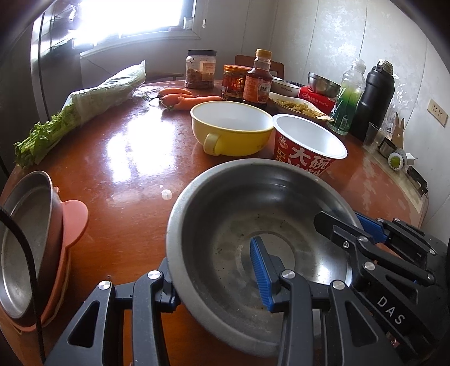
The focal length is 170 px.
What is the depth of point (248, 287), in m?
0.114
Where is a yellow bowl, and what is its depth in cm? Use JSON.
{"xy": [241, 120], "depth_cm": 24.9}
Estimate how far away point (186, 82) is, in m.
0.469
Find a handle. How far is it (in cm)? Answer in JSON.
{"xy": [211, 139], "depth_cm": 17.5}
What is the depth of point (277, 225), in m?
0.152
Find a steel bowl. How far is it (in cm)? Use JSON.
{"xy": [239, 200], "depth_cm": 14.9}
